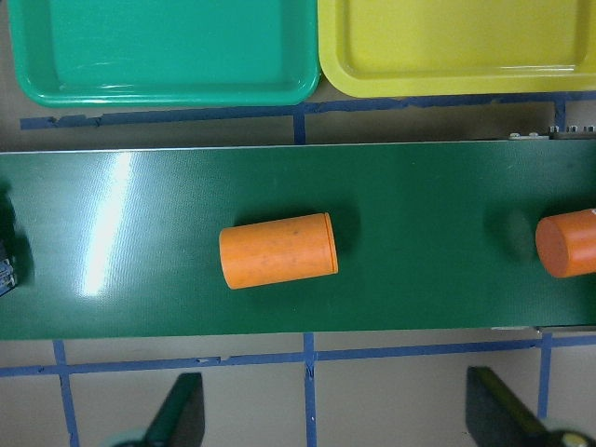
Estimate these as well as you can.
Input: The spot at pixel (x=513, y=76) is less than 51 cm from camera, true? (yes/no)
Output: Yes
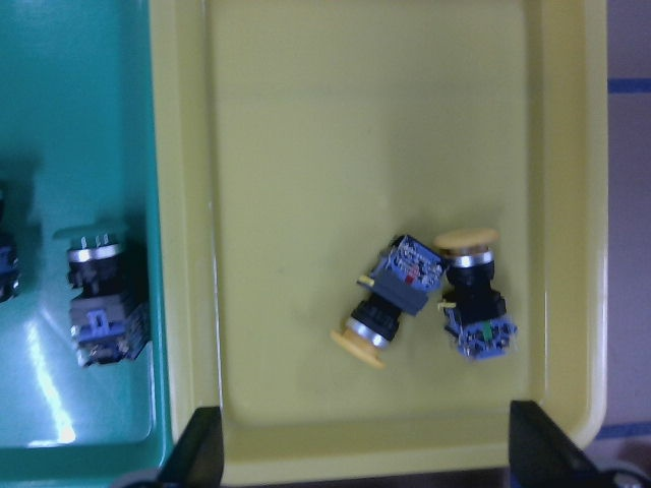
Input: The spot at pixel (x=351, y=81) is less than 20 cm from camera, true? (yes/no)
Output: No
